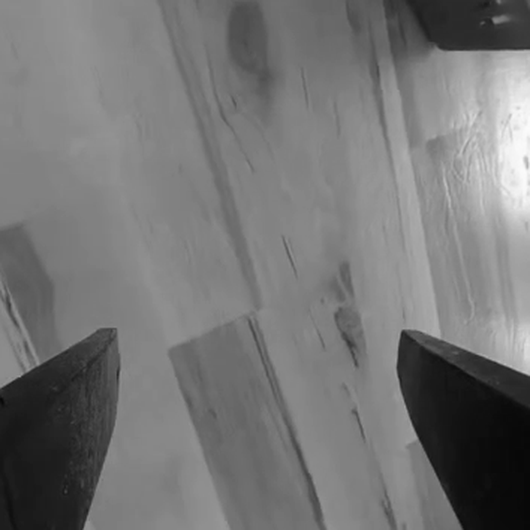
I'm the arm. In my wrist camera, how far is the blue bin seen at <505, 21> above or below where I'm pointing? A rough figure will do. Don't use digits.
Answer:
Up: eight centimetres.
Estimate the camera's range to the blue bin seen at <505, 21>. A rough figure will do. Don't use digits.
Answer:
Seventeen centimetres.
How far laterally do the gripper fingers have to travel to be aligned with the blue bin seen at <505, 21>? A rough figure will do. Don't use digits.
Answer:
Right: nine centimetres.
